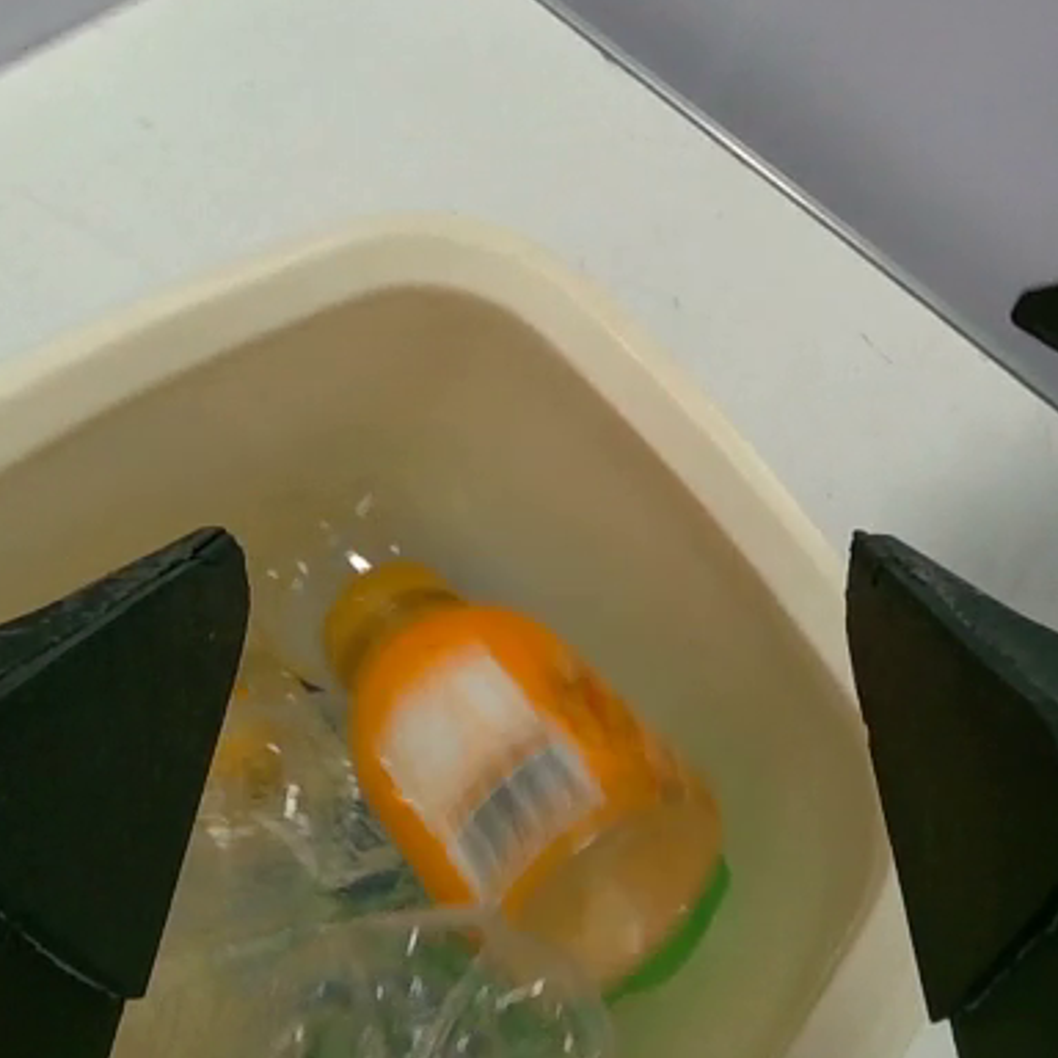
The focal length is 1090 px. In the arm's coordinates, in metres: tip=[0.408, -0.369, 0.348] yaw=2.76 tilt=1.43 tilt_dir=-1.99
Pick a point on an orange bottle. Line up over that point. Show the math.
Orange bottle: pixel (519, 770)
Spot straight below the gripper: (335, 853)
Offset right in the image ≈ 0.028 m
Offset up in the image ≈ 0.000 m
Image right, in the arm's axes = (cos(yaw), sin(yaw)) = (cos(2.76), sin(2.76)) = (-0.928, 0.372)
Image up, in the arm's axes = (-sin(yaw), cos(yaw)) = (-0.372, -0.928)
Move = offset right * image right + offset up * image up = 0.028 * (-0.928, 0.372) + 0.000 * (-0.372, -0.928) = (-0.026, 0.010) m
Target = tip + move = (0.408, -0.369) + (-0.026, 0.010) = (0.382, -0.359) m
Length of the move = sqrt((-0.026)^2 + 0.010^2) = 0.028 m
Lined up to begin with (within 0.02 m)? 0.028 >= 0.02, so no
